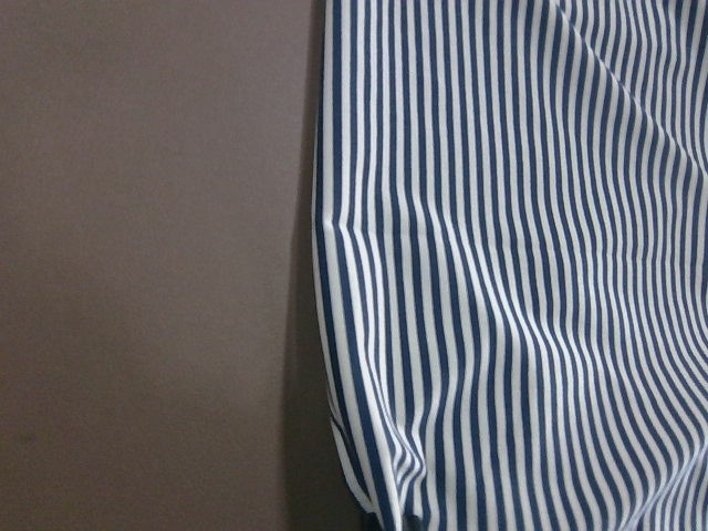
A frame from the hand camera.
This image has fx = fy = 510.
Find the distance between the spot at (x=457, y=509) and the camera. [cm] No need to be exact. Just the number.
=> 18
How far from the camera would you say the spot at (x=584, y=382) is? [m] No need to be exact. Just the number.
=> 0.21
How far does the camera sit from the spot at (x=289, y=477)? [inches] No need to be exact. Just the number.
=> 6
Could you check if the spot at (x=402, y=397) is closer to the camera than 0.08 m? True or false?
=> False.
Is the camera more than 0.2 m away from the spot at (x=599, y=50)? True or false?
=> True.
